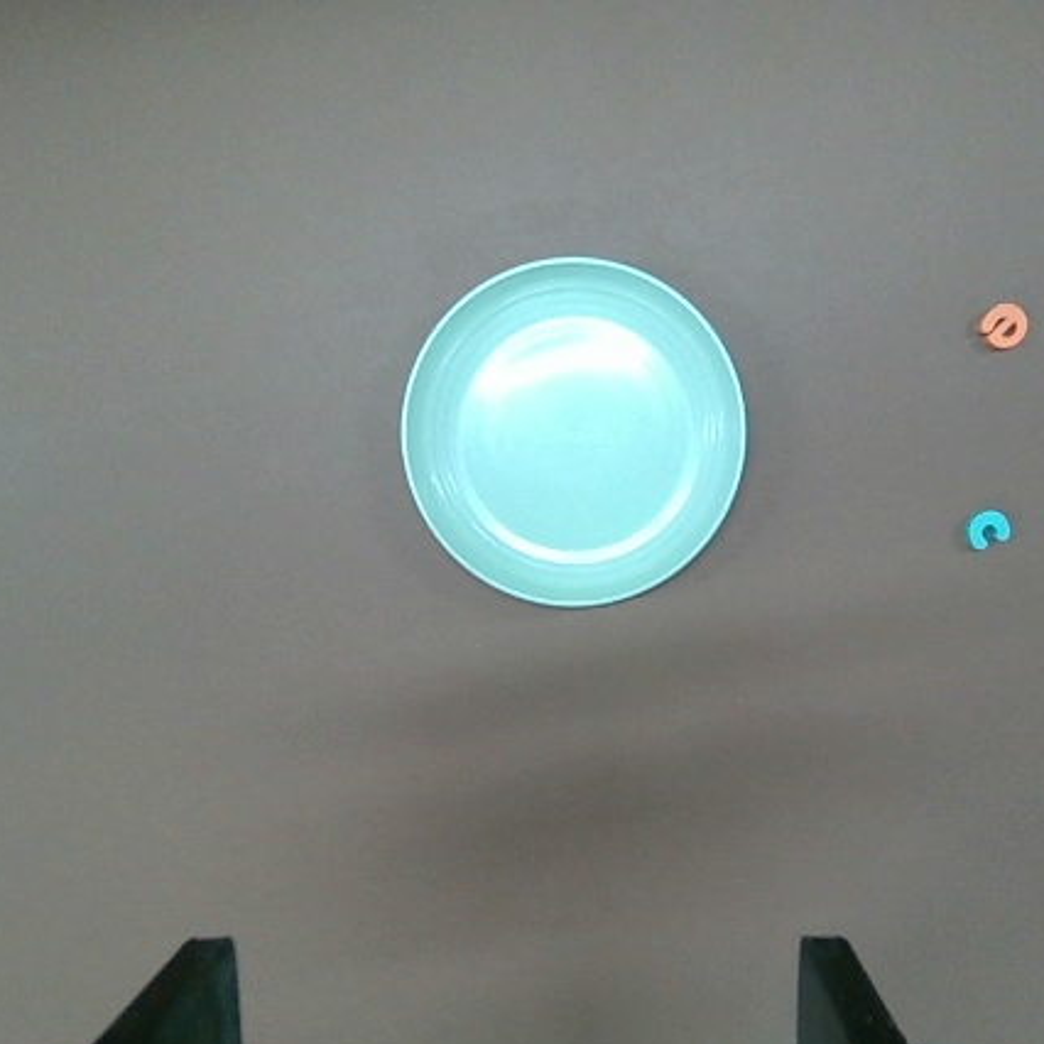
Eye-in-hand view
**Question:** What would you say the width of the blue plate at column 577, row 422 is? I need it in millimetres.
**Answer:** 197 millimetres

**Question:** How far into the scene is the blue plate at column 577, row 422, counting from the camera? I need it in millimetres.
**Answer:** 564 millimetres

